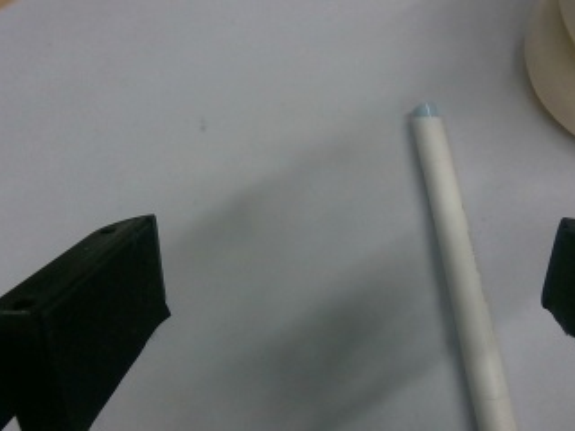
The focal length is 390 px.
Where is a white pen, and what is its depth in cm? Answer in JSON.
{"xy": [460, 270], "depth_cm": 14.9}
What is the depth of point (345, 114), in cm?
18.5
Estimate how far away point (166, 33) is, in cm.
21.5
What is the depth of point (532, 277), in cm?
15.3
